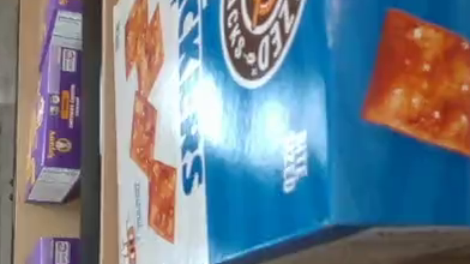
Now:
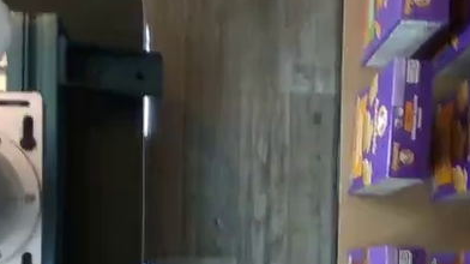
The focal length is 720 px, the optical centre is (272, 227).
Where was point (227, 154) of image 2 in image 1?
out of view
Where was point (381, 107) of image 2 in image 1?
[41, 98]
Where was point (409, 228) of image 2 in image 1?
hidden
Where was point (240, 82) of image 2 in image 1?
out of view
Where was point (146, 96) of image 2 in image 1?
out of view
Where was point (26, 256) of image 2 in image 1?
out of view
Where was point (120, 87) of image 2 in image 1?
out of view
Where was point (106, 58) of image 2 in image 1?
out of view
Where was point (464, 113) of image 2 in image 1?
hidden
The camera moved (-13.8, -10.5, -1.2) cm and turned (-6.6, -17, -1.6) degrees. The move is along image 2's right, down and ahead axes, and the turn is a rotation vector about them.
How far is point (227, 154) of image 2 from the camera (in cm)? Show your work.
Match in image 1: out of view, so can't triangulate
Depth ≈ 106.5 cm
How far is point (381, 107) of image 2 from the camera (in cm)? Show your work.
Match in image 1: (41, 98)
Lens distortion: small
Without the rotation = (41, 98) rotated by (6.6, 17, 1.6) degrees = (264, 15)
Parallax in x = 264 - 381 = -117 px
Pixels from centre = 264 - 272 = -8 px
Depth = (focal length * move right - pixels from centre * move ahead) / parallax = (720 * (-13.8) - (-8) * (-1.2)) / (-117) = (-9936 - 9.6) / (-117) = -9945.6 / (-117) = 85.0 cm
